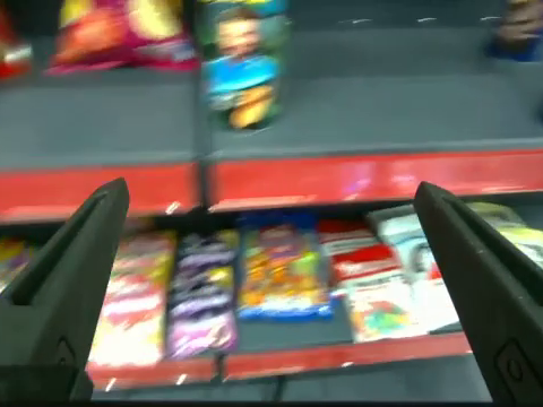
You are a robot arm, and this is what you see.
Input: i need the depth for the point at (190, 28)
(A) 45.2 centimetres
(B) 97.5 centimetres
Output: A
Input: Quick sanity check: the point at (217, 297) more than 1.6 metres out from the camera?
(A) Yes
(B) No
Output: B
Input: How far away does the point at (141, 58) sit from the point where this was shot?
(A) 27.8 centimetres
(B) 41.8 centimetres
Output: B
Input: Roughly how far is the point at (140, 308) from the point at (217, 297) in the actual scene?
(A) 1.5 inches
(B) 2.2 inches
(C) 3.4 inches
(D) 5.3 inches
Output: D
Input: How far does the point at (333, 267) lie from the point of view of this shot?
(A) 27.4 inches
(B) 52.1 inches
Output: A
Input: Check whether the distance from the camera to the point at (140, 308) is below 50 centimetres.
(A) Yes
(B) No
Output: B
